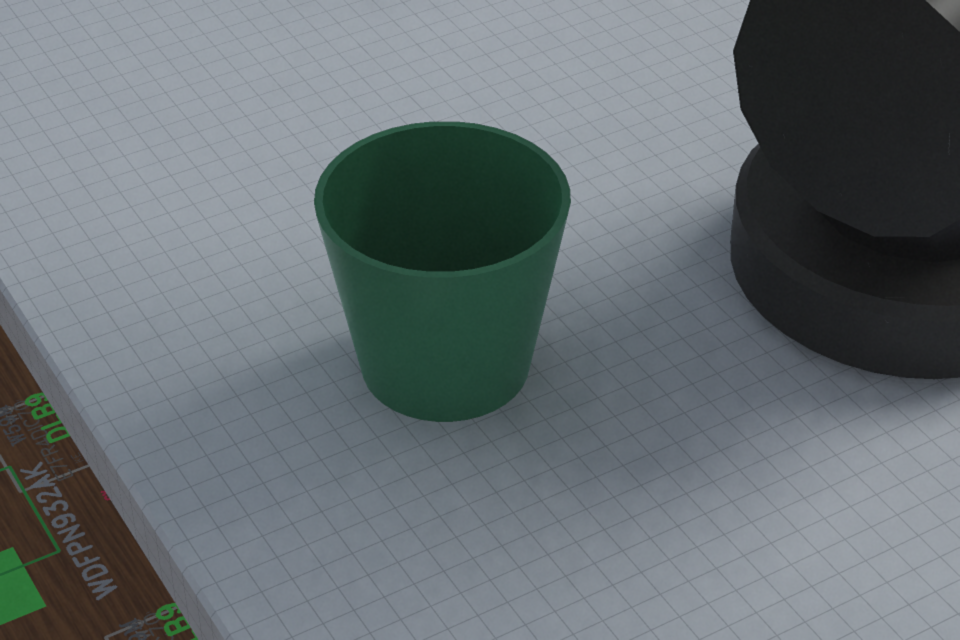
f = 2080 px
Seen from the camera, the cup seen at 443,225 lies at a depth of 762 mm.
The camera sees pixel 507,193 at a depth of 747 mm.
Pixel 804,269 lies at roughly 748 mm from the camera.
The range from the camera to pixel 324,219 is 701 mm.
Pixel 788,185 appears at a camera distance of 785 mm.
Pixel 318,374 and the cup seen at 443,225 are 71 mm apart.
